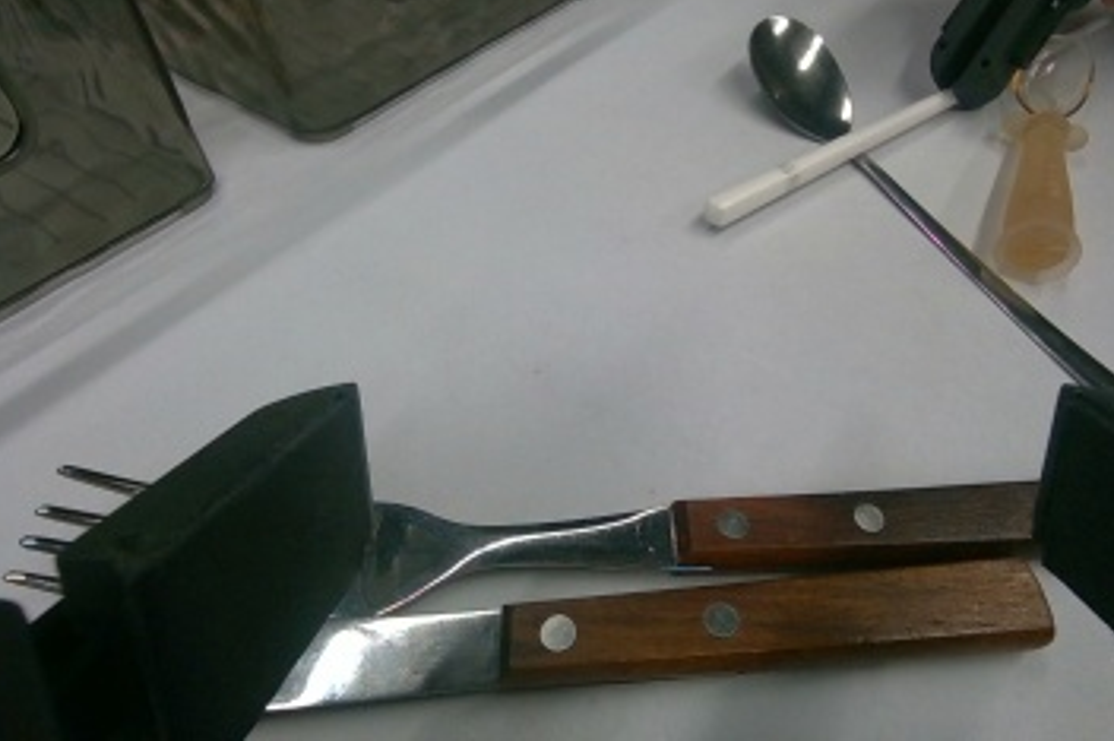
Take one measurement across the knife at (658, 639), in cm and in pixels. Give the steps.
Physical size ~ 1.3 cm
Endpoints: (654, 592), (662, 674)
Size in pixels = sqrt((662 - 654)**2 + (674 - 592)**2) = 82 px
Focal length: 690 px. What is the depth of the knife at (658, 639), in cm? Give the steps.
Depth = focal length * physical size / size in pixels = 690 * 1.3 / 82 = 10.9 cm
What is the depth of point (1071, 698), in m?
0.12
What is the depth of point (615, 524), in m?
0.13
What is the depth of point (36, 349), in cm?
15.1
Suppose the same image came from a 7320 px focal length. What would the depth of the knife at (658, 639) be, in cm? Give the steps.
Depth = focal length * physical size / size in pixels = 7320 * 1.3 / 82 = 116.0 cm
